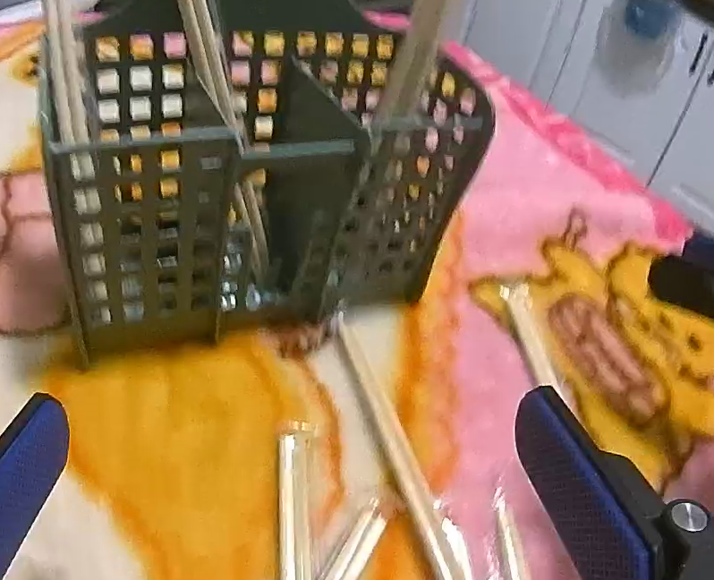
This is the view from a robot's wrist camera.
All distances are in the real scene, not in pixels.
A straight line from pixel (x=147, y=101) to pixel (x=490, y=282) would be 8.3 inches long.
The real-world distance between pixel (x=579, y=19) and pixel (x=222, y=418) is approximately 64.1 inches.
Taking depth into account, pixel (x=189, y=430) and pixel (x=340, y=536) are 2.8 inches apart.
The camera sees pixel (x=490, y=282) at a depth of 12.5 inches.
